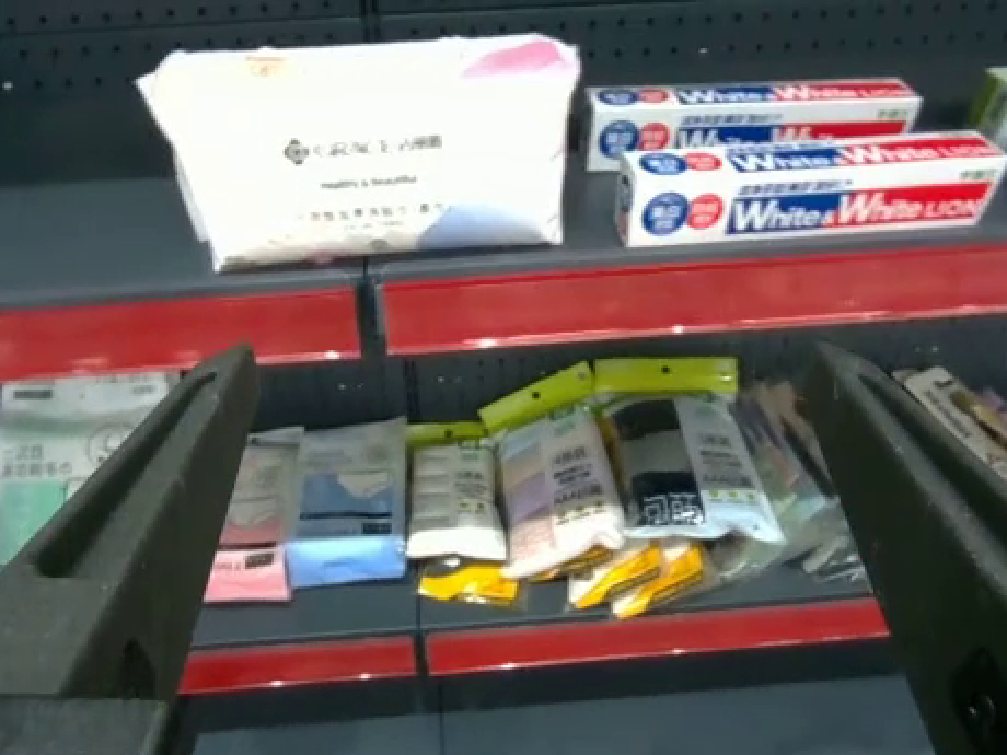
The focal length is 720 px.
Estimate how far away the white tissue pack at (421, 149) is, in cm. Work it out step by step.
Physical size: about 20.1 cm
Endpoints: (173, 162), (564, 143)
Apparent size = sqrt((564 - 173)^2 + (162 - 143)^2) = 391 px
Depth = focal length * physical size / apparent size = 720 * 20.1 / 391 = 37.0 cm
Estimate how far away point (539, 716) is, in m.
1.036
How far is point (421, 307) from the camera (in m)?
0.413
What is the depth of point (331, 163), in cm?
36.8
